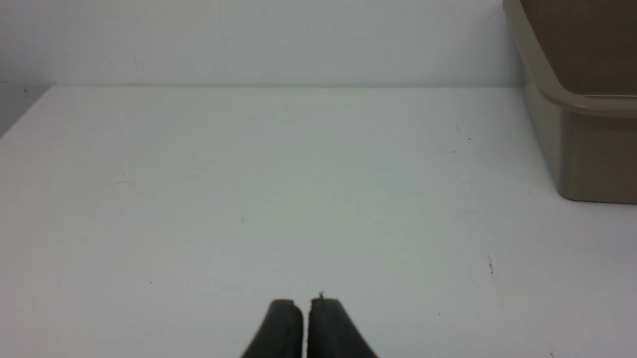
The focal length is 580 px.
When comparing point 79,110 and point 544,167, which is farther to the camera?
point 79,110

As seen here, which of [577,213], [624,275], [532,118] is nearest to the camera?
[624,275]

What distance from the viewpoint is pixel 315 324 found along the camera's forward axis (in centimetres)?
10.2

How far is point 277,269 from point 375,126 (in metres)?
0.20

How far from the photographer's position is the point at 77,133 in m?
0.51

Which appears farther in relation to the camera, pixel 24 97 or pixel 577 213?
pixel 24 97

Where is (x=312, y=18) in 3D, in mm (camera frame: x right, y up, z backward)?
(-6, 149, -548)

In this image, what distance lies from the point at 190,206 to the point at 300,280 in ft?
0.37

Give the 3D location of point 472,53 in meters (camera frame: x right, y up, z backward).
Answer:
(0.146, 0.119, -0.566)

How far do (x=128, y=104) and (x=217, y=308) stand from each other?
0.954 ft

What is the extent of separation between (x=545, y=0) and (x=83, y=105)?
0.43 meters

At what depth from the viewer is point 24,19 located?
0.55 m

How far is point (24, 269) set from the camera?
1.216 ft

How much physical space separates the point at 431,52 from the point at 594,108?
23.8 cm

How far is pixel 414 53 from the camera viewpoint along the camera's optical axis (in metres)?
0.57

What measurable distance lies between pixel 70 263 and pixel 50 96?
0.863ft

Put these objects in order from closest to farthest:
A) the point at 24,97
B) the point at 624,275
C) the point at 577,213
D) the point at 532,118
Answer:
the point at 624,275, the point at 577,213, the point at 532,118, the point at 24,97

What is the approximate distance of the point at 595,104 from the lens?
1.155 ft

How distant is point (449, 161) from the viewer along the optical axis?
0.47 metres

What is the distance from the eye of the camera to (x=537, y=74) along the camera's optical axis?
39.4cm

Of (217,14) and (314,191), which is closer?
(314,191)

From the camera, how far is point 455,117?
535mm

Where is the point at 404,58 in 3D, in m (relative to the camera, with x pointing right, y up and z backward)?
(0.083, 0.116, -0.571)
